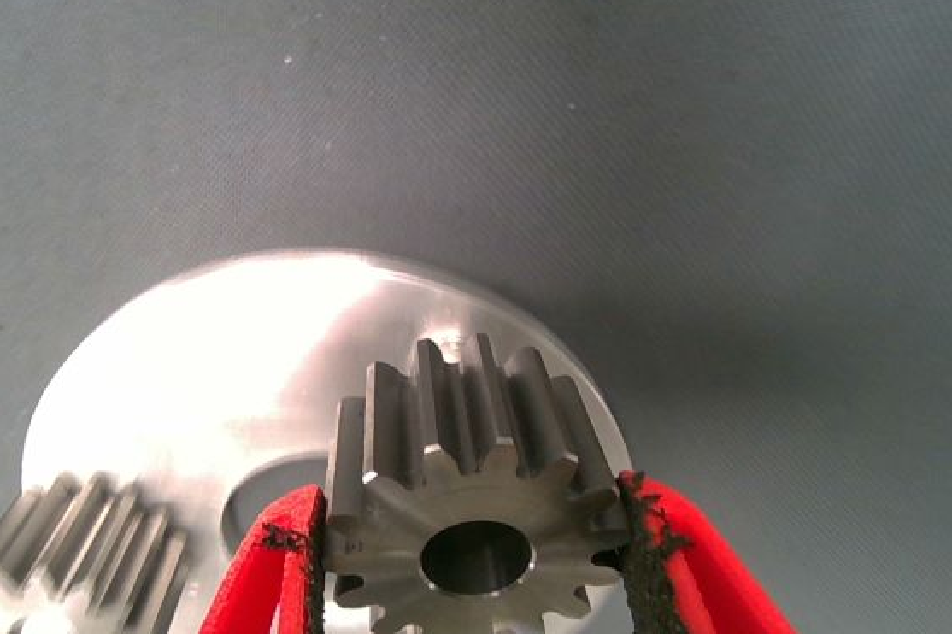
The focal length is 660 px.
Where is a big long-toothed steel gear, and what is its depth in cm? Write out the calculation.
Location: (472, 508)
Edges: (328, 490), (615, 495)
Apparent size = √((615 - 328)² + (495 - 490)²) = 287 px
Actual size ≈ 3.7 cm
Distance = focal length × actual size / apparent size = 660 × 3.7 / 287 = 8.5 cm
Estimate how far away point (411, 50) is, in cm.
10.6
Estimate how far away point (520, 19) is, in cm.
10.3
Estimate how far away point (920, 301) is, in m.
0.131
